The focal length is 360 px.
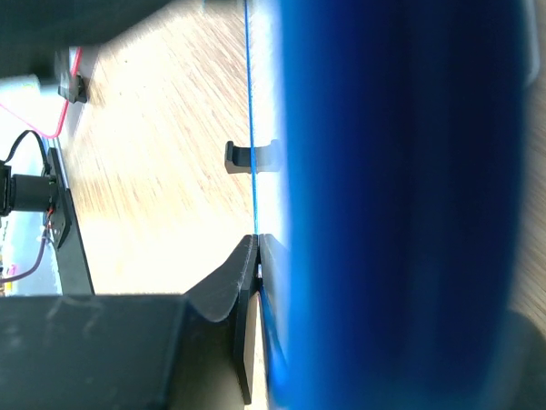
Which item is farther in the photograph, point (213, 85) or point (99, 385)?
point (213, 85)

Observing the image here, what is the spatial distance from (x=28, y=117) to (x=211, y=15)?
440 mm

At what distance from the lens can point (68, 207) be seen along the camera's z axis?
1.885ft

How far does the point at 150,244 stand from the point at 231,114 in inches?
6.72

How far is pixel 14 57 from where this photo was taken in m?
0.121

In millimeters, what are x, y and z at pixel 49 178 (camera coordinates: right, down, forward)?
(-384, -45, 606)

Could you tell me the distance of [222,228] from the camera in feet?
0.916

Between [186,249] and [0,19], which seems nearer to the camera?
[0,19]

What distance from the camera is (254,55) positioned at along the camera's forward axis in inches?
9.98

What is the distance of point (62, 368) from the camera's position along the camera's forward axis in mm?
33

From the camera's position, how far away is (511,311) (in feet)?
0.445

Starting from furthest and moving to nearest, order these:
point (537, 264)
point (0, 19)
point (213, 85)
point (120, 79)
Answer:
point (120, 79) → point (213, 85) → point (537, 264) → point (0, 19)

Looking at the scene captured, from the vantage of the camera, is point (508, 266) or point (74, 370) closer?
point (74, 370)

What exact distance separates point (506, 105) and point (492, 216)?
0.045m

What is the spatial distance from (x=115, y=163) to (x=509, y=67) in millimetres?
425

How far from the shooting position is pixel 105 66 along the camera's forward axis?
497mm

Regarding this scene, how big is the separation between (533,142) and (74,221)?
0.593 metres

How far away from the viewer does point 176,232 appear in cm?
32.9

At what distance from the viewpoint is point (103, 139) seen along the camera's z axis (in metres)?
0.489

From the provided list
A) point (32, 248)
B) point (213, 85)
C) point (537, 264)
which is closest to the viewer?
point (537, 264)

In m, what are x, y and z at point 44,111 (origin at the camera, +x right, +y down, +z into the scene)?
(-0.367, -0.150, 0.564)

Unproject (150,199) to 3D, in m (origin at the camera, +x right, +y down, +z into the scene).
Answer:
(-0.128, -0.006, 0.372)

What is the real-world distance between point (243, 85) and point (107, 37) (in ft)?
0.380
